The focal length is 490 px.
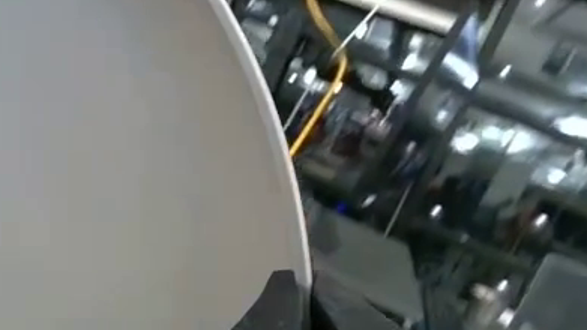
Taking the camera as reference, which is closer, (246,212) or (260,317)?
(260,317)

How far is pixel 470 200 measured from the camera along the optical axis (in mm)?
3235

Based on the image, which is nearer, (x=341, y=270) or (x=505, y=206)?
(x=341, y=270)

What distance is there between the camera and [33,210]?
0.135 meters

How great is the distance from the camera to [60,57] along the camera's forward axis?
0.425 ft

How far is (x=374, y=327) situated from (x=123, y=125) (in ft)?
0.284

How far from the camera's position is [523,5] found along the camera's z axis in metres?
3.120

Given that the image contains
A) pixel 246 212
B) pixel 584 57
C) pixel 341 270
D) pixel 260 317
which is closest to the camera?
pixel 260 317

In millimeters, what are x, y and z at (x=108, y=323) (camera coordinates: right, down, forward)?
(-54, 46, 133)

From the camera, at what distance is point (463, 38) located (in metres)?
0.856

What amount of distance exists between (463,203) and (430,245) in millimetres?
341

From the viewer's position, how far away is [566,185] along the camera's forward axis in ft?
10.403

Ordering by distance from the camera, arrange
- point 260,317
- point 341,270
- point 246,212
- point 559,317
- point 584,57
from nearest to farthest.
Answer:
point 260,317 → point 246,212 → point 341,270 → point 559,317 → point 584,57

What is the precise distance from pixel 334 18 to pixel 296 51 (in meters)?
2.467

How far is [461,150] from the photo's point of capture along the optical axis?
3243 mm

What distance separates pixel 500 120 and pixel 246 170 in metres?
3.379

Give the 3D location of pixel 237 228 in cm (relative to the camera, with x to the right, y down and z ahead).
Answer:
(-1.4, 1.6, 12.0)

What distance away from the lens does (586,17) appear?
309.8 cm

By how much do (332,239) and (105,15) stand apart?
38.12 inches

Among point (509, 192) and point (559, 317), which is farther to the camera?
point (509, 192)

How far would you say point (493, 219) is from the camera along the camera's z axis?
3.218 meters

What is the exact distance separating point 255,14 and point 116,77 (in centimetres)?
337.4

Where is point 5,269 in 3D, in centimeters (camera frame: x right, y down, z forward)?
(-8.7, 3.1, 13.7)
